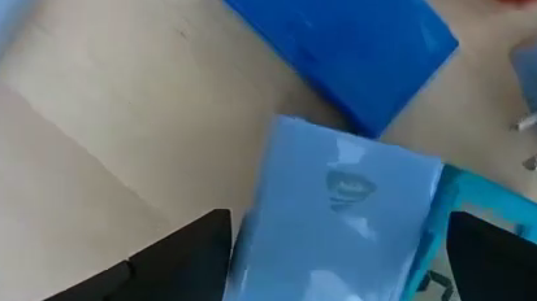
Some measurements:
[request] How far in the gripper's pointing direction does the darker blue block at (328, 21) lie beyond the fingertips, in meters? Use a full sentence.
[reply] To be level with the darker blue block at (328, 21), the gripper must still advance 0.013 meters.
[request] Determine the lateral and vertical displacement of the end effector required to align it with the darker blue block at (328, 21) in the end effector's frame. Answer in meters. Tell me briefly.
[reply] Go 0.003 meters left and 0.051 meters up.
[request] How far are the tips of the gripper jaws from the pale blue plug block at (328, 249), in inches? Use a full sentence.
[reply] The straight-line distance between the gripper tips and the pale blue plug block at (328, 249) is 0.5 inches.
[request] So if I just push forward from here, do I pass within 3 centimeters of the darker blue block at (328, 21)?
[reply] no
